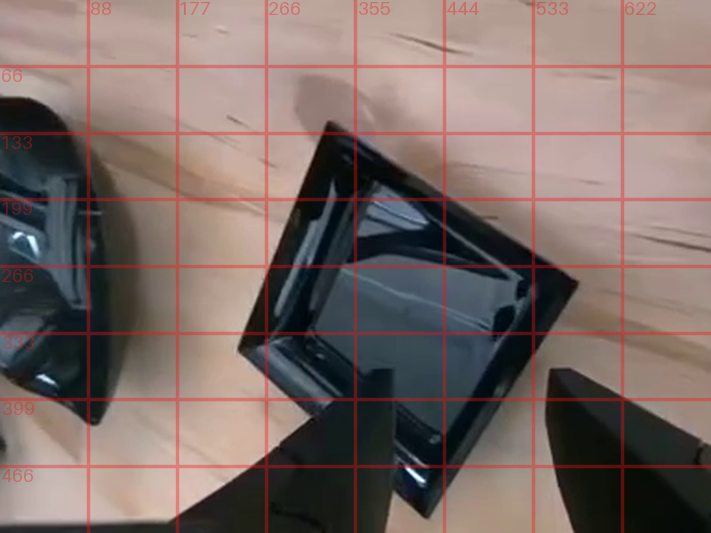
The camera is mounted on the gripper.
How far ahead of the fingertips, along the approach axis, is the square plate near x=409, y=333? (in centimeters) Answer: 2.8
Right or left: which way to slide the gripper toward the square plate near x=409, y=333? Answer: left
